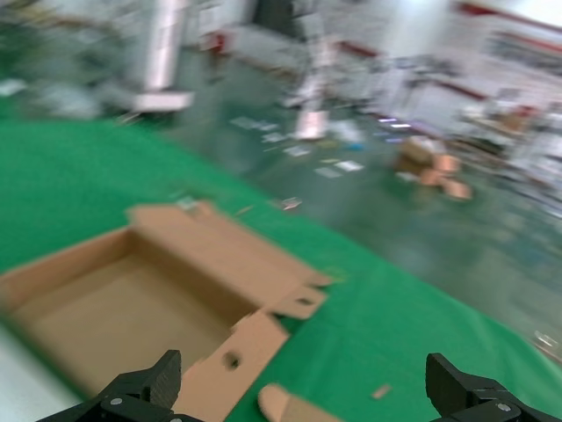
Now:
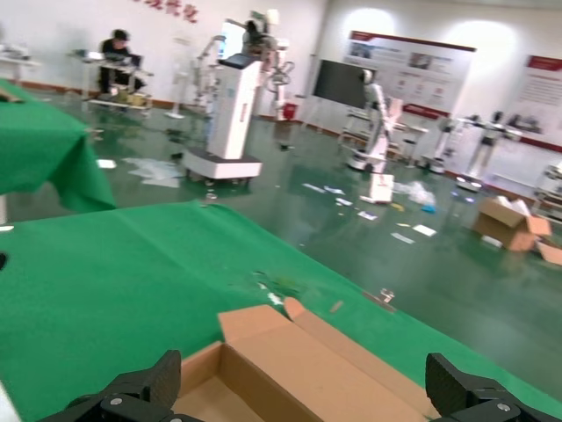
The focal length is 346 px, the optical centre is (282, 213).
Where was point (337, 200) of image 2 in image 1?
[264, 137]
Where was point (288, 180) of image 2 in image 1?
[217, 116]
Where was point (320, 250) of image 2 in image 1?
[248, 183]
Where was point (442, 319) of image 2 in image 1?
[356, 243]
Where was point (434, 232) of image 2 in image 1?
[357, 168]
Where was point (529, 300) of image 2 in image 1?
[430, 226]
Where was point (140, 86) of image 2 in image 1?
[37, 1]
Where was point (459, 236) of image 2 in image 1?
[380, 172]
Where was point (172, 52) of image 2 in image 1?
out of view
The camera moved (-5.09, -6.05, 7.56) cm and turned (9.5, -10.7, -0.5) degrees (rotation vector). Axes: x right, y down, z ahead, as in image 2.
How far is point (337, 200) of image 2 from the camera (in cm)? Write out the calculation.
In image 1: (264, 137)
Lens distortion: small
With the camera's turn undone = (264, 137) rotated by (-9.5, 10.7, 0.5) degrees = (329, 195)
Disparity in x = 329 - 337 = -8 px, too small to triangulate
Depth by eye: about 369.9 cm
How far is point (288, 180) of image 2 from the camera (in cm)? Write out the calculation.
In image 1: (217, 116)
Lens distortion: small
With the camera's turn undone = (217, 116) rotated by (-9.5, 10.7, 0.5) degrees = (284, 177)
Disparity in x = 284 - 288 = -4 px, too small to triangulate
Depth by eye: about 392.7 cm
